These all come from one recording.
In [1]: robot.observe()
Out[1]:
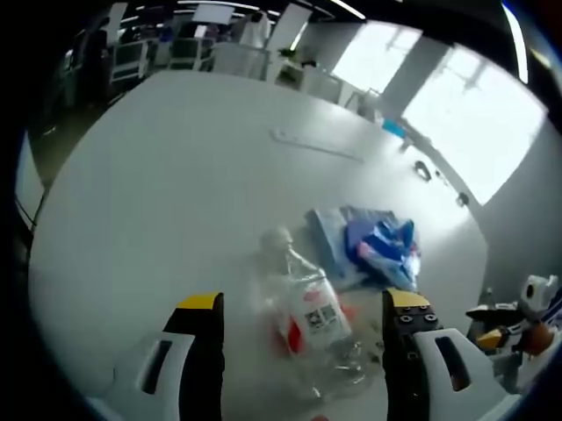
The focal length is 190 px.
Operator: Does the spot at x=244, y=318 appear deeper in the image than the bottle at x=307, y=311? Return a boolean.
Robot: true
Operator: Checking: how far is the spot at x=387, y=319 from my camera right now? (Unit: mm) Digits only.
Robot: 80
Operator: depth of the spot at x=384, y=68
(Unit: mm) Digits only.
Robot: 2258
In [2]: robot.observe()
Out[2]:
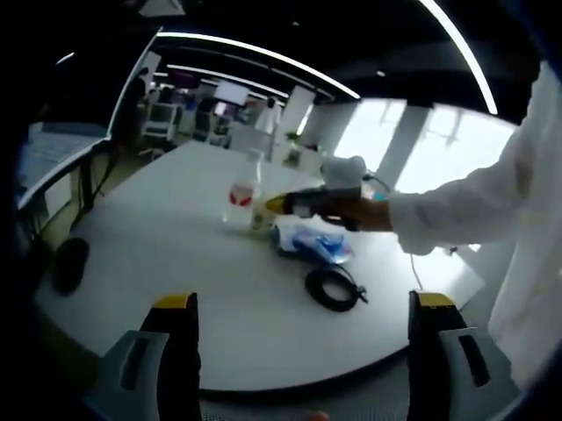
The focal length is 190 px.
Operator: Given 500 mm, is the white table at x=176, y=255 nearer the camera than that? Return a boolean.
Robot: true
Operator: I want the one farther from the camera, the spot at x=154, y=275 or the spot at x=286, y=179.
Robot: spot at x=286, y=179
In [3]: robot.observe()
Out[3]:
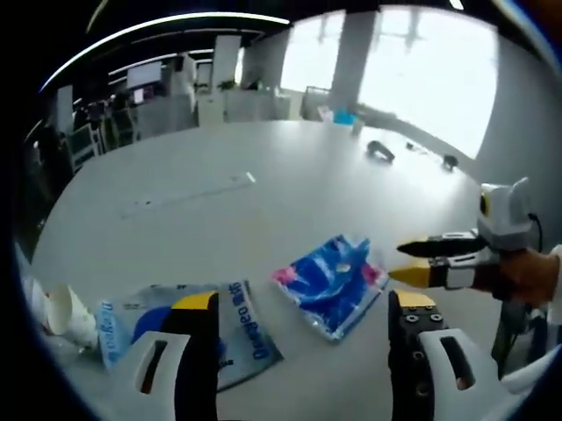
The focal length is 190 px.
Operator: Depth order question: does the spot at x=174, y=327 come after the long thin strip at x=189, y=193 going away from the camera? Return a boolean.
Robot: false
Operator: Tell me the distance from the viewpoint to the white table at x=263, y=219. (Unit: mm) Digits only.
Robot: 304
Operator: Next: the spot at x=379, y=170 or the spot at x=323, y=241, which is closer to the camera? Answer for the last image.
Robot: spot at x=323, y=241
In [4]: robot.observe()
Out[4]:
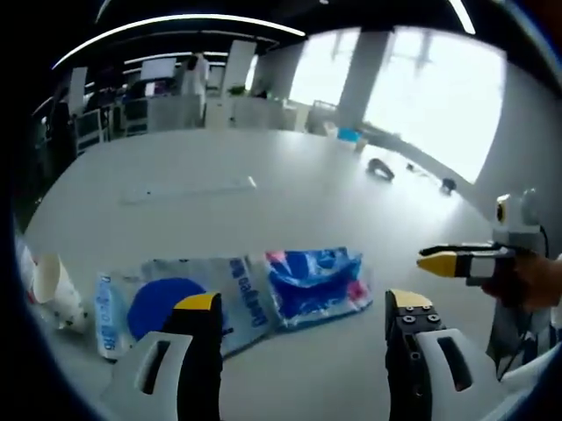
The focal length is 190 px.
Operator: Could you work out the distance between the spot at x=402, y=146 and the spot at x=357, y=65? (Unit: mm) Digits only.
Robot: 1533
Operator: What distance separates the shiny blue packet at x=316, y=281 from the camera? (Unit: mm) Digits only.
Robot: 210
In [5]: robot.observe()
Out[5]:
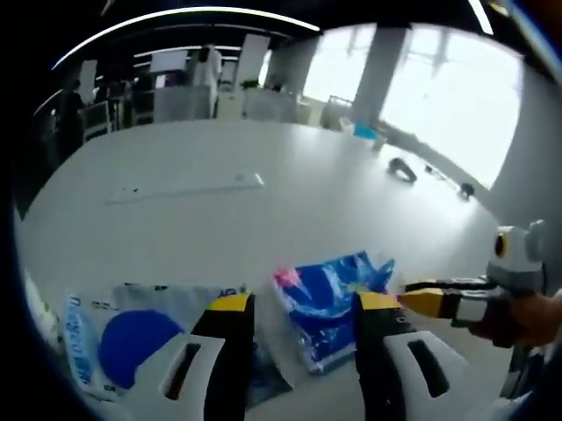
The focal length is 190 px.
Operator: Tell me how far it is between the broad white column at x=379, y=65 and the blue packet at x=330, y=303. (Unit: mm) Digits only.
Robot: 3098
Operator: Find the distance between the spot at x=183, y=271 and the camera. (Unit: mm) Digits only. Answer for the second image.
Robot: 239
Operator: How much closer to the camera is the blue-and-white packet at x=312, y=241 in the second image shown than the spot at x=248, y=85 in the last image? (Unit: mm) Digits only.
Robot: 2236
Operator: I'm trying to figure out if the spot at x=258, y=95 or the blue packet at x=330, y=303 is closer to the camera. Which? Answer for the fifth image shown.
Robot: blue packet at x=330, y=303
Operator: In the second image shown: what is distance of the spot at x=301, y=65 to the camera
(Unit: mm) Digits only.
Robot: 3162
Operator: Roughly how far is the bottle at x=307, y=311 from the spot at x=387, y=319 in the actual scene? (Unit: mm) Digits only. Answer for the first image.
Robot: 62
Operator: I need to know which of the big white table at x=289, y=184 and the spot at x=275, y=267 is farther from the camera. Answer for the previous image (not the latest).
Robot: big white table at x=289, y=184
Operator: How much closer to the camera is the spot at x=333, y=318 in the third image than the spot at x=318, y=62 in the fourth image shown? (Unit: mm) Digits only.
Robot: 2548
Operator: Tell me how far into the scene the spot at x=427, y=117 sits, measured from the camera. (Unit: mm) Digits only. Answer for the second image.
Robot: 2308
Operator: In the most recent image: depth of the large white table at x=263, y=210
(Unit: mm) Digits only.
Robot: 271
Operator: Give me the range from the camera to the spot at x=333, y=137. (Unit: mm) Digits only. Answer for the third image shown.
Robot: 790
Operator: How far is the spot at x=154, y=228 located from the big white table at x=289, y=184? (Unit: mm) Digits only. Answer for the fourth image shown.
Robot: 306
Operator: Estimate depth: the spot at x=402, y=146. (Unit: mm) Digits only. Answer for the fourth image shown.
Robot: 1957
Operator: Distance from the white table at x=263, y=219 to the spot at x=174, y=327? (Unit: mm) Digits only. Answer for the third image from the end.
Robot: 246
